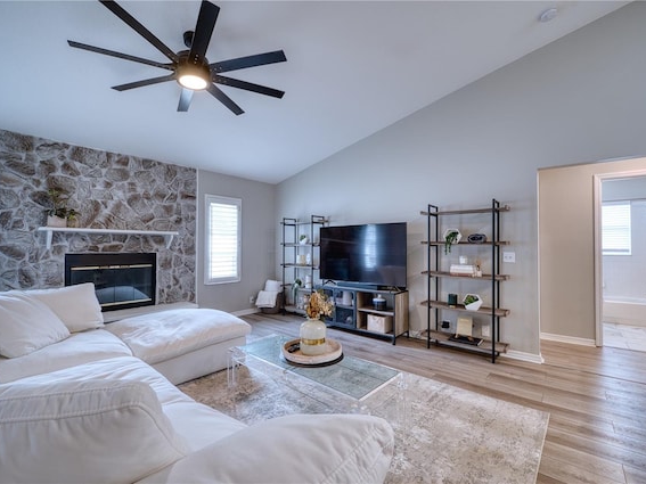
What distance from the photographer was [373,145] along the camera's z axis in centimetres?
467

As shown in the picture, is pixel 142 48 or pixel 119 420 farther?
pixel 142 48

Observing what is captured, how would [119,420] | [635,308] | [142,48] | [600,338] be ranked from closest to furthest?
[119,420]
[142,48]
[600,338]
[635,308]

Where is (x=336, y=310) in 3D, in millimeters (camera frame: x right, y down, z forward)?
(209, 1051, 4602)

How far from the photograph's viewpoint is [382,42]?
289cm

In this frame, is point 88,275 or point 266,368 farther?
point 88,275

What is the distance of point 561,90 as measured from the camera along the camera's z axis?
3.25 m

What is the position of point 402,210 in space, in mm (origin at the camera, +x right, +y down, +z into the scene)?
(1160, -466, 4354)

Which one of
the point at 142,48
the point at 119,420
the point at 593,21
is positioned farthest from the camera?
the point at 593,21

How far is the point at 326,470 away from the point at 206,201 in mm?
5104

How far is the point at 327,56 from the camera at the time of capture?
117 inches

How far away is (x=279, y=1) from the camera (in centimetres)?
234

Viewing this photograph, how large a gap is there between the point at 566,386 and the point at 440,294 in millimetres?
1552

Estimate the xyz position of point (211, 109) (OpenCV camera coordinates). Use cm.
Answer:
(-133, -157, 355)

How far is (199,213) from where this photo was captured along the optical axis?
507 centimetres

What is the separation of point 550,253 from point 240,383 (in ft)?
14.3

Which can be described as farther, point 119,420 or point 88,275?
point 88,275

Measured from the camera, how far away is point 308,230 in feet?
18.2

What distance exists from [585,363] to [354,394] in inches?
121

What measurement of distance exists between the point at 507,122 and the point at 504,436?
3.28 metres

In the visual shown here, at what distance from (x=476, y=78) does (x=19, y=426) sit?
4.65 metres

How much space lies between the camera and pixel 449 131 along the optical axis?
395cm

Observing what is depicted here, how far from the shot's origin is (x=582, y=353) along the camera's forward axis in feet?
11.8
